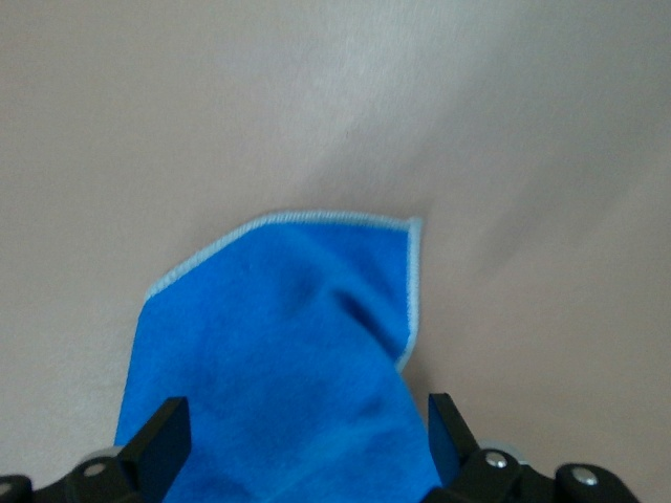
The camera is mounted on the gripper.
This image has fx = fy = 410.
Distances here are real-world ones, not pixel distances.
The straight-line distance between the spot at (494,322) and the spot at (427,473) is 9.3 centimeters.
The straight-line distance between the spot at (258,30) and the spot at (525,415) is 25.7 centimeters.
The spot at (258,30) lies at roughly 19.8 centimeters from the camera.
